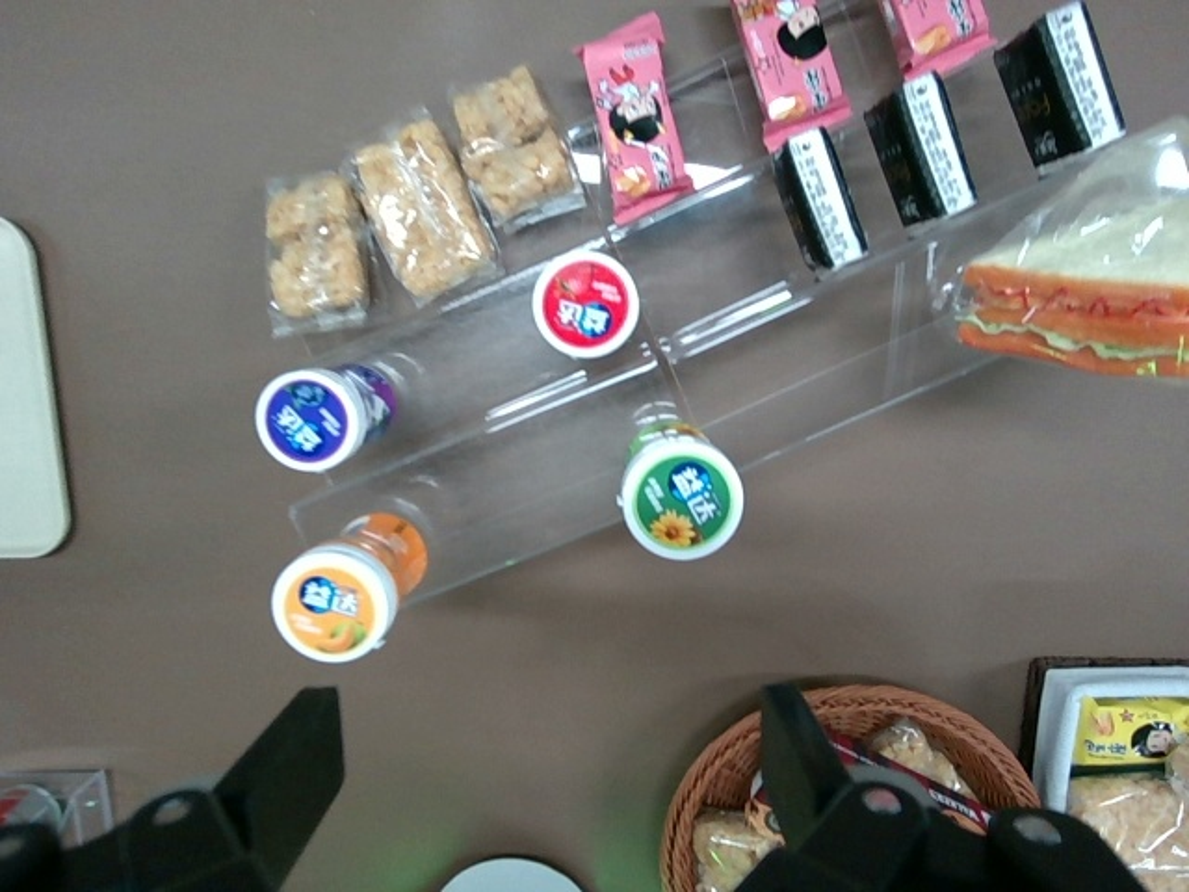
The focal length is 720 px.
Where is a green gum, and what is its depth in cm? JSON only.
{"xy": [682, 495], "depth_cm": 32.2}
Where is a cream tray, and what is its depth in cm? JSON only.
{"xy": [23, 391], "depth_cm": 55.2}
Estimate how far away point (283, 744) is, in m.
0.115
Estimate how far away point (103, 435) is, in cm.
55.9
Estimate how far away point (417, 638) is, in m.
0.581
